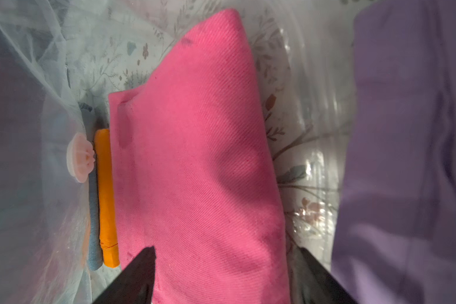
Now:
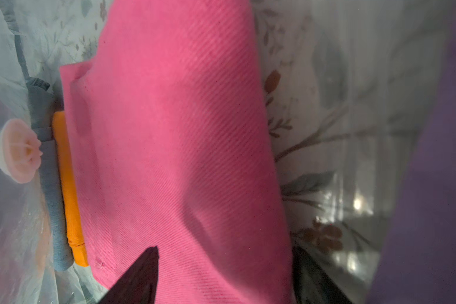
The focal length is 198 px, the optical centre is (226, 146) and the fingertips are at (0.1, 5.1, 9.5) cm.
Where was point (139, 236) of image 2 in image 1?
[169, 226]
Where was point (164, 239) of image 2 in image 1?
[190, 225]
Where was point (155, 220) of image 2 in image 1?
[183, 210]
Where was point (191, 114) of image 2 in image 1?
[216, 122]
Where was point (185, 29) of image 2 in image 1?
[214, 73]
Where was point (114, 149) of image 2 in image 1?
[153, 155]
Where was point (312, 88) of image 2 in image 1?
[296, 106]
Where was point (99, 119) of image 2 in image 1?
[141, 133]
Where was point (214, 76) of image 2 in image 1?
[230, 99]
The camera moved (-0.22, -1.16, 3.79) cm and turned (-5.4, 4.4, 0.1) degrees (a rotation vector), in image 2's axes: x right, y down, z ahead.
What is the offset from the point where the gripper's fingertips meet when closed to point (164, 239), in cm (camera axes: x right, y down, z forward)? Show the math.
Match in image 1: (190, 225)
Lens distortion: small
With the camera's turn undone = (190, 225) rotated by (5.4, -4.4, -0.1) degrees = (176, 205)
Disparity in y = 205 − 239 = -34 px
Pixels from centre = 205 − 146 = 59 px
Depth = (focal length × move down − pixels from centre × move ahead) ÷ disparity = (198 × (-1.16) − 59 × 3.79) ÷ (-34) = (-229.68 − 223.61) ÷ (-34) = -453.29 ÷ (-34) = 13.3 cm
Right of the camera ≈ -4.2 cm
Down from the camera ≈ 5.9 cm
Offset = (right, down, depth) − fingertips = (-4.2, 5.9, 13.3) − (0.1, 5.1, 9.5) = (-4.3, 0.8, 3.8) cm
Would closing now pinch that exact spot? no
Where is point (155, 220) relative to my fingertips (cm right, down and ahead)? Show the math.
Match in image 1: (183, 210)
Lens distortion: small
With the camera's turn undone = (183, 210) rotated by (5.4, -4.4, -0.1) degrees = (168, 191)
Disparity in y = 191 − 220 = -29 px
Pixels from centre = 191 − 146 = 45 px
Depth = (focal length × move down − pixels from centre × move ahead) ÷ disparity = (198 × (-1.16) − 45 × 3.79) ÷ (-29) = (-229.68 − 170.55) ÷ (-29) = -400.23 ÷ (-29) = 13.8 cm
Right of the camera ≈ -4.9 cm
Down from the camera ≈ 4.8 cm
Offset = (right, down, depth) − fingertips = (-4.9, 4.8, 13.8) − (0.1, 5.1, 9.5) = (-5.0, -0.3, 4.3) cm
Would closing now pinch that exact spot? no
